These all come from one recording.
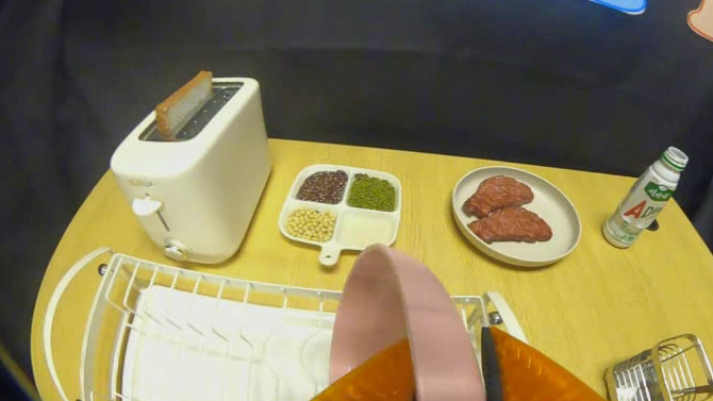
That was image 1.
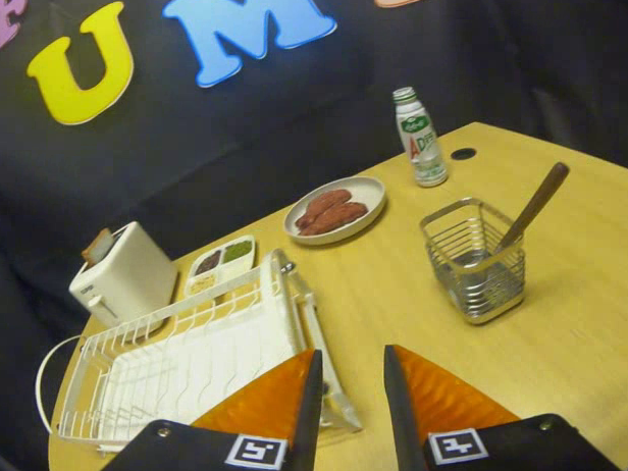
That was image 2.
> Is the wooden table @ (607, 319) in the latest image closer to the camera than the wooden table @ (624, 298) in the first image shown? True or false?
true
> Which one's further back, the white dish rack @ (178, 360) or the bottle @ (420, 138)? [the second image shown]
the bottle
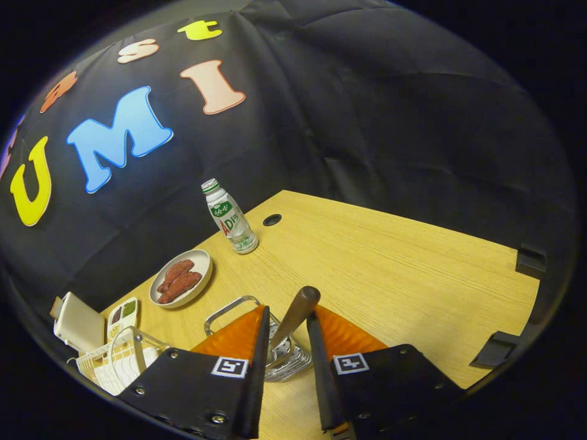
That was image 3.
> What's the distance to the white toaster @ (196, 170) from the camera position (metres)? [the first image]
approximately 0.318 metres
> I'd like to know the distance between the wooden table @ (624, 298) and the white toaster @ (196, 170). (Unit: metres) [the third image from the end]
approximately 0.555 metres
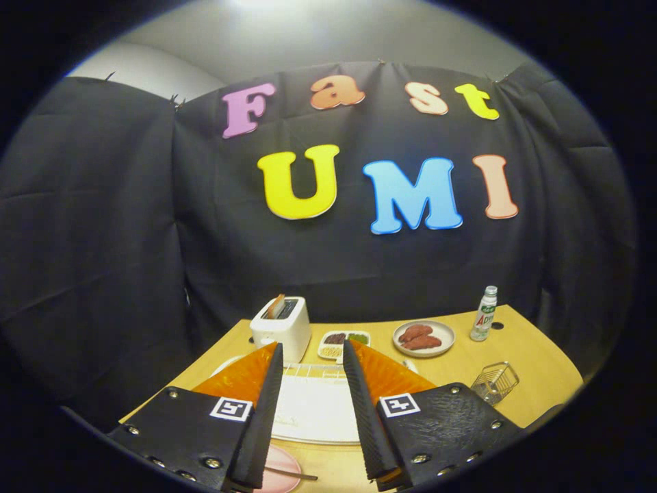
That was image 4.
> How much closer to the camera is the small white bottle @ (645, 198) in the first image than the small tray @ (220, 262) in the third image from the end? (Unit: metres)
0.268 metres
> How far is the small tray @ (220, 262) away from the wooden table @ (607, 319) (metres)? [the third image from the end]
approximately 0.616 metres
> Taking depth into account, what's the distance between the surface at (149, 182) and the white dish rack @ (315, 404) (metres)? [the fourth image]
approximately 1.093 metres
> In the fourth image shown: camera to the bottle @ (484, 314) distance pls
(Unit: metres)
approximately 0.515 metres
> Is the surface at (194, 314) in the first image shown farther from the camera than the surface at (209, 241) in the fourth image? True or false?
false
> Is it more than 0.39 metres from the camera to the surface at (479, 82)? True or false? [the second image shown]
true
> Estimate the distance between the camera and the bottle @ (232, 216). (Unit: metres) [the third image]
approximately 0.405 metres
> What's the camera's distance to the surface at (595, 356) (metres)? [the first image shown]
approximately 0.297 metres
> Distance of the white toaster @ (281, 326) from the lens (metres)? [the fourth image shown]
approximately 0.514 metres
